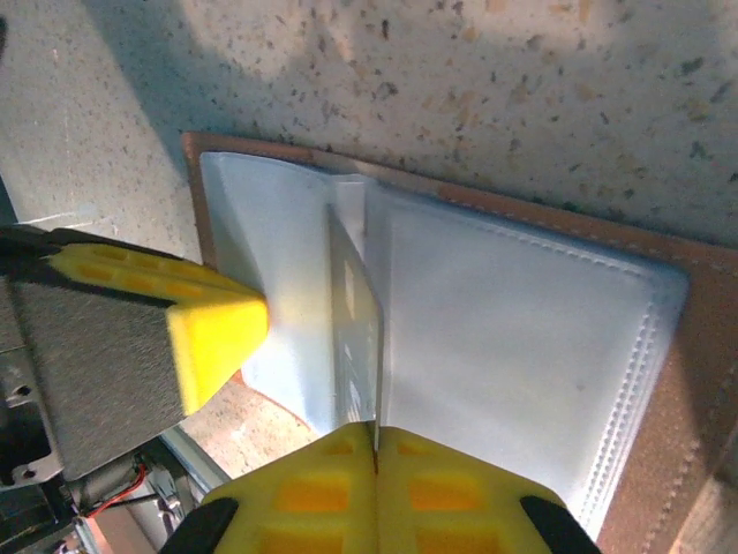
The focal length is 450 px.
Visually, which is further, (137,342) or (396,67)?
(137,342)

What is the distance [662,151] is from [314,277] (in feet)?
0.293

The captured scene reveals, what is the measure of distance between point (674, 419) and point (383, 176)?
75 mm

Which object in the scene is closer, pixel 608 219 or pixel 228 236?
pixel 608 219

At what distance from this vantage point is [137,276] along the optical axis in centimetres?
13.1

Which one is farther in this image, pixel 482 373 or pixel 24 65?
pixel 24 65

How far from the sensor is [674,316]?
0.236 ft

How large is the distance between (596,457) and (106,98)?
23.9 centimetres

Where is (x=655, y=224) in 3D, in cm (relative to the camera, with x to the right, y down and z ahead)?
(4.6, -0.9, 7.2)

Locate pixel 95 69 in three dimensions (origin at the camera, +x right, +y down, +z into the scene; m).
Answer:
(-0.128, -0.098, 0.207)

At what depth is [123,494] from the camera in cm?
40.2

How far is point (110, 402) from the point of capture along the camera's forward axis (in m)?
0.121

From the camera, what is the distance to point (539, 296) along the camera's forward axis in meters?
0.086

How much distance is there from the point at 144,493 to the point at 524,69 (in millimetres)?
502

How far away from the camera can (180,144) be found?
174mm

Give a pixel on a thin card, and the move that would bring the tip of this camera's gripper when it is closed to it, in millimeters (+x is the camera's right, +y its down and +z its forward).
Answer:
(358, 329), offset (-5, -22, 27)

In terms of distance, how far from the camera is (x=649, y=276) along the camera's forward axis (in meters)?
0.072

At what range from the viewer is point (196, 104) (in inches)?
6.13
